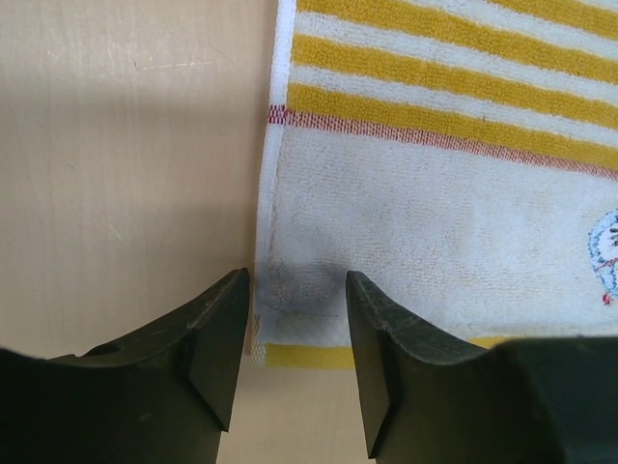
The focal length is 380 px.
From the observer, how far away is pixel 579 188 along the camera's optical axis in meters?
0.169

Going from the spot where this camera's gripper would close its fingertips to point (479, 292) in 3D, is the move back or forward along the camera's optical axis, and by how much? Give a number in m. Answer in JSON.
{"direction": "forward", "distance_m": 0.024}

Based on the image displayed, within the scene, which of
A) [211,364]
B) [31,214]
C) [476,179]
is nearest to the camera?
[211,364]

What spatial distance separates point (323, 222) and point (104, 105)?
8.6cm

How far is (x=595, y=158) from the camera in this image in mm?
167

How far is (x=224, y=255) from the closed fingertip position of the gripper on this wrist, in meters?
0.030

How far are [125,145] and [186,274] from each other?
0.171 ft

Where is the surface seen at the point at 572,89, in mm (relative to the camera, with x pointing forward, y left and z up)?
(154, -107, 61)

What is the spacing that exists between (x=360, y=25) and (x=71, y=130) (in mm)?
104

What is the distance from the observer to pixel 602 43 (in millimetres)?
151

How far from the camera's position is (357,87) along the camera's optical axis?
0.444 ft

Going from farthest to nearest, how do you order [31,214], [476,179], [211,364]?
[476,179] > [31,214] > [211,364]

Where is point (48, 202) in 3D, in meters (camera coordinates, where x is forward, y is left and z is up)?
(0.130, 0.091, 0.012)

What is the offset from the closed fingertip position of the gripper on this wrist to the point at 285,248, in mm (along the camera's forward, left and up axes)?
(2, 5, 12)

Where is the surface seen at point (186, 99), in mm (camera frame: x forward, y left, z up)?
(129, 43, 47)

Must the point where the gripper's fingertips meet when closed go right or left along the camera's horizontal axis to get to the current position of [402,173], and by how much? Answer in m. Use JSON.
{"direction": "right", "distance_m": 0.041}

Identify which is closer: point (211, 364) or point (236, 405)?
point (211, 364)

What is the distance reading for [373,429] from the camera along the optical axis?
0.308 feet

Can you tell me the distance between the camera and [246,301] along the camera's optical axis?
147mm

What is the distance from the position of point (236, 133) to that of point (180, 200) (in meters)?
0.032

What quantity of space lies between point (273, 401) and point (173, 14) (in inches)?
6.35

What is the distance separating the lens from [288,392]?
0.177 m

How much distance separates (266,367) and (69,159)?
0.114m

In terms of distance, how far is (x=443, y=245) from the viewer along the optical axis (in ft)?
0.531

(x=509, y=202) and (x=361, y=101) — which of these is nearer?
(x=361, y=101)

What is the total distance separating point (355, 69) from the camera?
0.437ft

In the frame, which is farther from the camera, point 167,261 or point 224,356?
point 167,261
